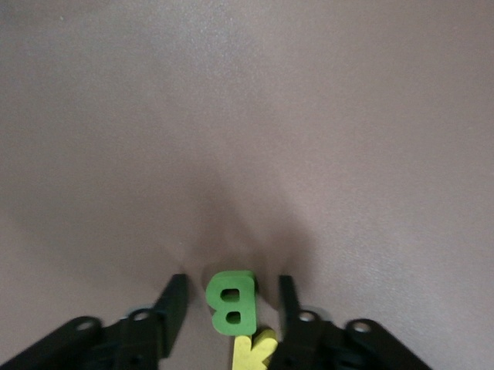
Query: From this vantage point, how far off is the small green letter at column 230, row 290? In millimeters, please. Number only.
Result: 154
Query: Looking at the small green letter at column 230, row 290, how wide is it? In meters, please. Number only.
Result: 0.023
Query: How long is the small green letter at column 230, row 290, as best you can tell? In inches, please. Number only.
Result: 1.3
